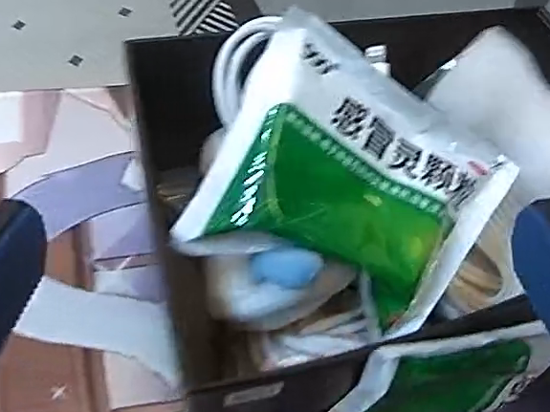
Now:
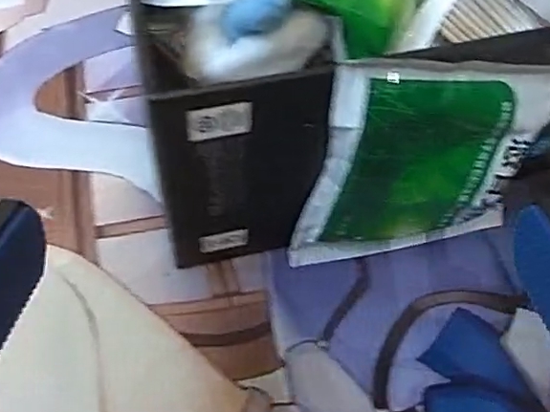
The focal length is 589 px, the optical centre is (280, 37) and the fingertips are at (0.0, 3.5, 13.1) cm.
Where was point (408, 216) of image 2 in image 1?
out of view
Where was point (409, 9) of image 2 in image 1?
[436, 247]
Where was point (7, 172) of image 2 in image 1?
[17, 344]
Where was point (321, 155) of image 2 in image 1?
[342, 394]
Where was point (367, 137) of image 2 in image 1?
[390, 394]
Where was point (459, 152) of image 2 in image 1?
[471, 389]
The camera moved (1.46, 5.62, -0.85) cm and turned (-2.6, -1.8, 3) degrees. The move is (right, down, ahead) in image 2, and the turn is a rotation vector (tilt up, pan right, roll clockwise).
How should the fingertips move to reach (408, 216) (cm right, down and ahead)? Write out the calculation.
Match in image 1: out of view, so can't triangulate
Estimated depth ≈ 15.7 cm
Right of the camera ≈ 3.6 cm
Down from the camera ≈ 5.0 cm
Offset = (right, down, depth) - fingertips = (3.6, 5.0, 15.7) - (0.0, 3.5, 13.1) = (3.6, 1.5, 2.6) cm
Between the fingers? no
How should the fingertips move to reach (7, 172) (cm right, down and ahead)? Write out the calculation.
Match in image 1: (17, 344)
Lens distortion: too large to triangulate
Estimated depth ≈ 18.5 cm
Right of the camera ≈ -9.5 cm
Down from the camera ≈ 4.7 cm
Offset = (right, down, depth) - fingertips = (-9.5, 4.7, 18.5) - (0.0, 3.5, 13.1) = (-9.5, 1.2, 5.4) cm
Between the fingers? no
